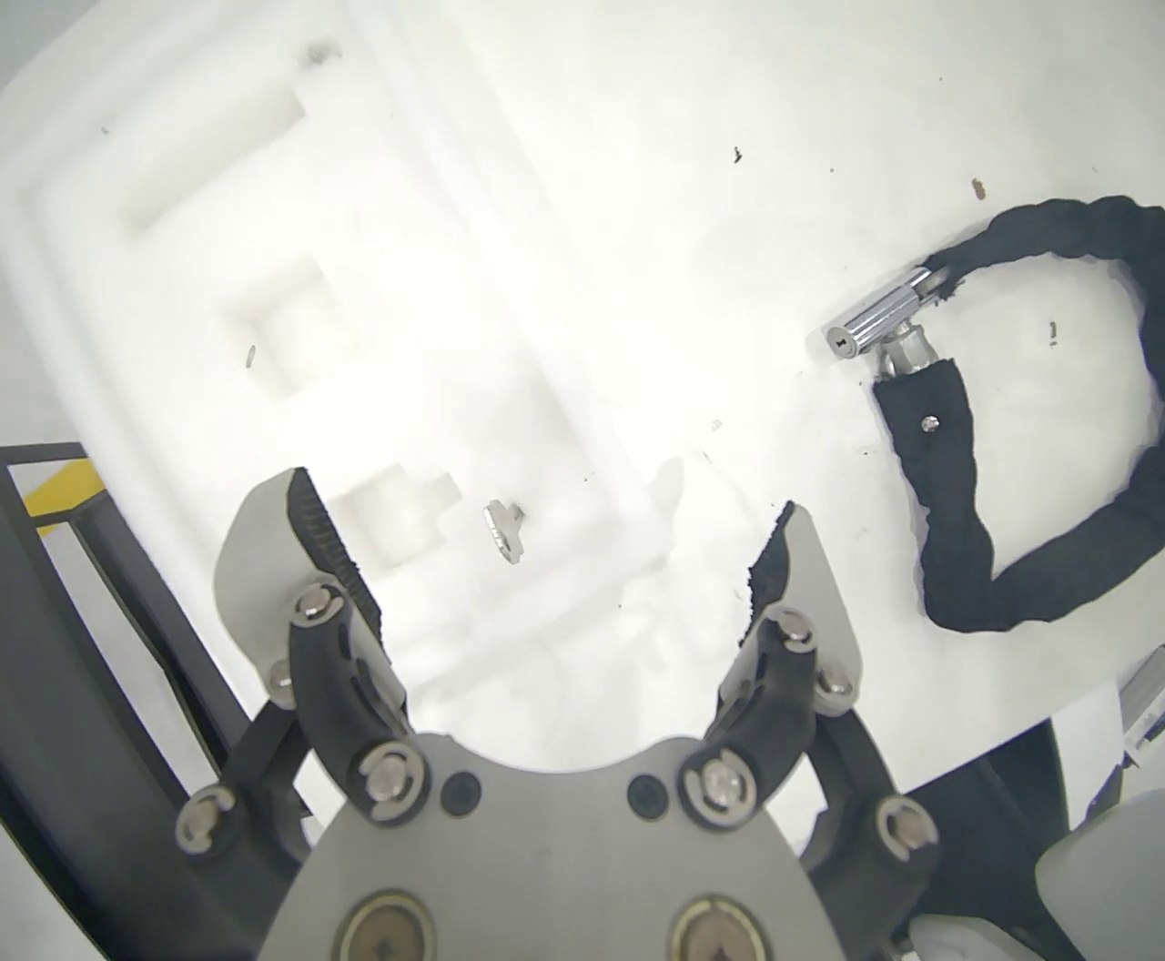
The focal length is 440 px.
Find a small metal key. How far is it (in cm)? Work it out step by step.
Pixel: (502, 530)
Edges: (498, 500), (520, 557)
Size in the image = √((520 − 498)² + (557 − 500)²) = 61 px
Real size ≈ 2.5 cm
Depth = focal length × real size ÷ size in the image = 440 × 2.5 ÷ 61 = 18.0 cm
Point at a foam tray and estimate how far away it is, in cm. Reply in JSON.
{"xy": [183, 273], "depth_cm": 16.8}
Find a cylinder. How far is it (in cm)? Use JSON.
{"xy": [878, 321], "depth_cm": 18.7}
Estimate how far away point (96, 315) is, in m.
0.17
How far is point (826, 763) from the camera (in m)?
0.08
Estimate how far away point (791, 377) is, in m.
0.21
